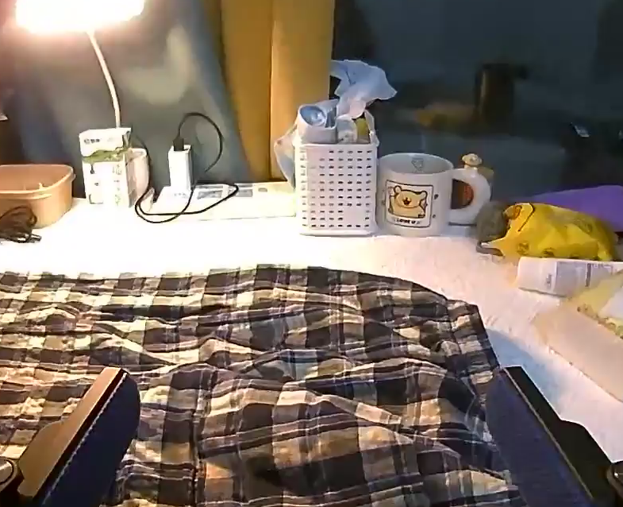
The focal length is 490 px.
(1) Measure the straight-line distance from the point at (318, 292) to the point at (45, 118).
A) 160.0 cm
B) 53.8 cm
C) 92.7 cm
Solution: B) 53.8 cm
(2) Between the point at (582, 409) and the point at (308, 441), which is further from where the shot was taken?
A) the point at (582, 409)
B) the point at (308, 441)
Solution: A) the point at (582, 409)
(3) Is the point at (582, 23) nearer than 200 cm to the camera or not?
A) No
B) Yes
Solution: B) Yes
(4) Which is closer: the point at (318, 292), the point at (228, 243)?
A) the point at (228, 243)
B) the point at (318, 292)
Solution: B) the point at (318, 292)
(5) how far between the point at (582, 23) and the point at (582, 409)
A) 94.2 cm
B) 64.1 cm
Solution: B) 64.1 cm
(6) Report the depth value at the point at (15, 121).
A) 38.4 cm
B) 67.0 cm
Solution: B) 67.0 cm
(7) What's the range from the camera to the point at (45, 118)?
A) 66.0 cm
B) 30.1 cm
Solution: A) 66.0 cm
